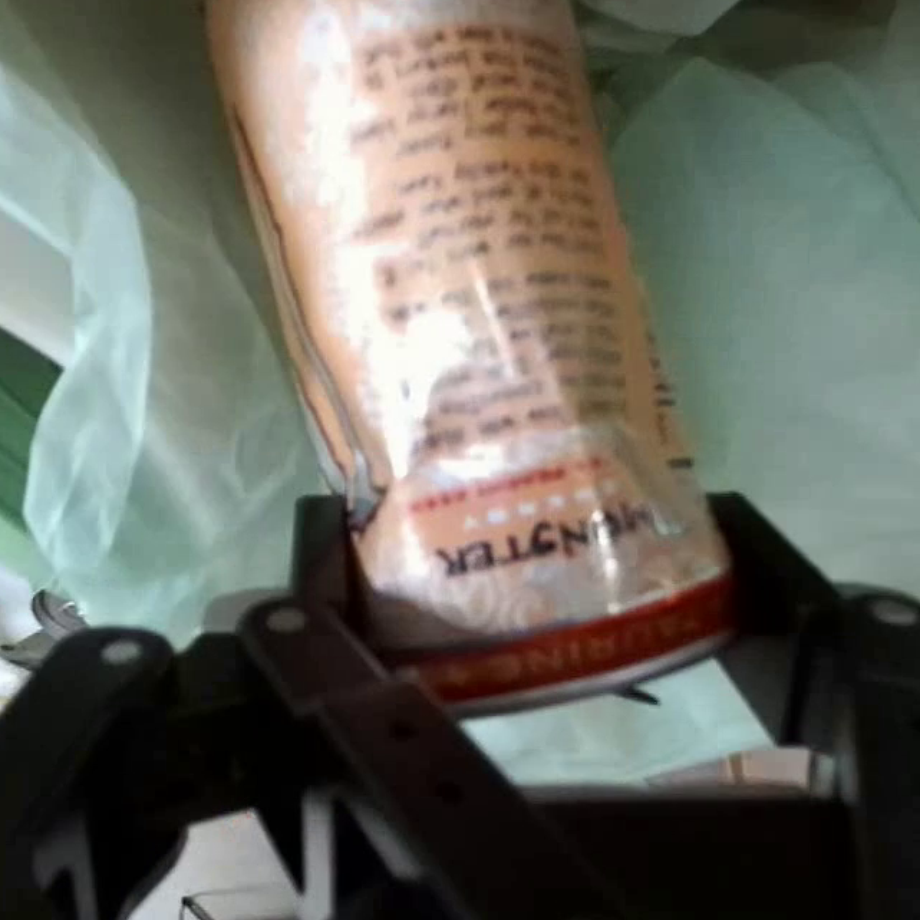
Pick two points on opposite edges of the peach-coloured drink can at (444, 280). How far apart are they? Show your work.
True size ≈ 5.0 cm
Edges: (283, 327), (623, 229)
Apparent size = √((623 - 283)² + (327 - 229)²) = 354 px
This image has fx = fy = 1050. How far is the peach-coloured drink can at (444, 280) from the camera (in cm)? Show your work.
Depth = focal length · true size / apparent size = 1050 · 5.0 / 354 = 14.8 cm
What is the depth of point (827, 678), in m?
0.116
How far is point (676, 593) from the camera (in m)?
0.133
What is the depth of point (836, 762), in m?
0.102
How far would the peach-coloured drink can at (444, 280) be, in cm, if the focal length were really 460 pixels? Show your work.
Depth = focal length · true size / apparent size = 460 · 5.0 / 354 = 6.5 cm
